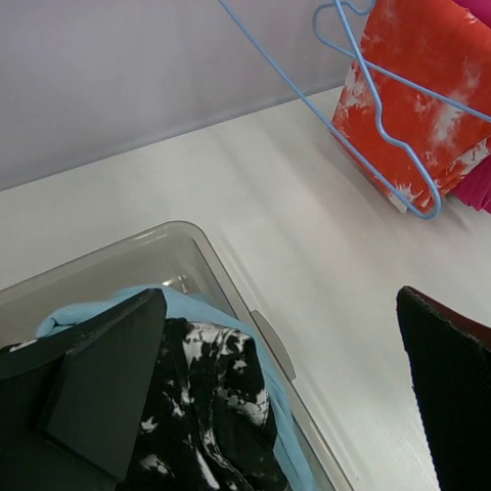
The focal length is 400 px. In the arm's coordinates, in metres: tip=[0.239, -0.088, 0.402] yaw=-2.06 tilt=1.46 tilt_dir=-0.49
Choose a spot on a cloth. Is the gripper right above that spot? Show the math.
Cloth: pixel (429, 41)
Where the gripper would land: (269, 423)
Offset right in the picture ~ 0.173 m
Offset up in the picture ~ 0.374 m
Picture right, in the arm's axes = (cos(yaw), sin(yaw)) = (cos(-2.06), sin(-2.06)) = (-0.470, -0.883)
Picture up, in the arm's axes = (-sin(yaw), cos(yaw)) = (0.883, -0.470)
Move = offset right * picture right + offset up * picture up = 0.173 * (-0.470, -0.883) + 0.374 * (0.883, -0.470) = (0.249, -0.329) m
Target = tip + move = (0.239, -0.088) + (0.249, -0.329) = (0.488, -0.417) m
Length of the move = sqrt(0.249**2 + (-0.329)**2) = 0.413 m
Lined up (within 0.02 m)? 0.413 >= 0.02, so no
